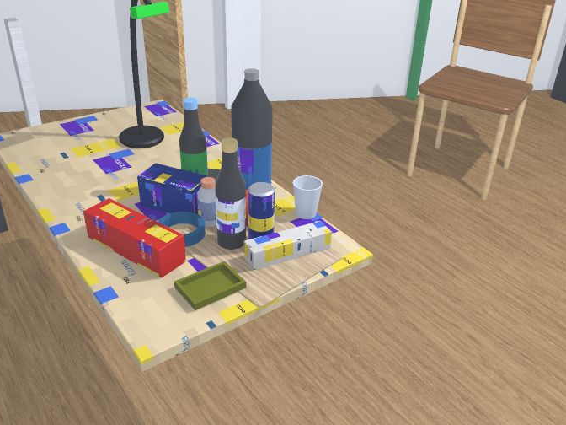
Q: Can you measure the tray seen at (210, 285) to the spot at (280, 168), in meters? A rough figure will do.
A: 1.8 metres
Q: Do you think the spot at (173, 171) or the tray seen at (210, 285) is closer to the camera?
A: the tray seen at (210, 285)
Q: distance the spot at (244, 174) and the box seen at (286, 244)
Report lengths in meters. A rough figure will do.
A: 0.2 metres
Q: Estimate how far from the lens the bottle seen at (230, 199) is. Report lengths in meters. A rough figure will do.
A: 1.1 metres
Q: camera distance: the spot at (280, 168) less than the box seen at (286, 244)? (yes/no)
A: no
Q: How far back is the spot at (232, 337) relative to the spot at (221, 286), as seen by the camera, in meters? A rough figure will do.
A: 0.8 metres
